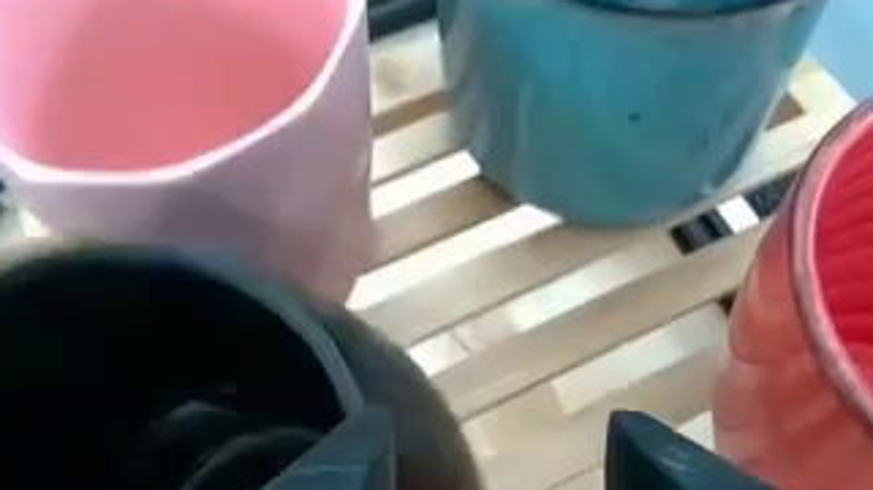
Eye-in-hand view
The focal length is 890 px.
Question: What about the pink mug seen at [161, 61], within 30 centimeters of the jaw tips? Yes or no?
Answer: yes

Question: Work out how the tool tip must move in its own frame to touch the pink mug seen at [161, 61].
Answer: 7.1 centimeters to the left, 3.5 centimeters up, 11.6 centimeters forward

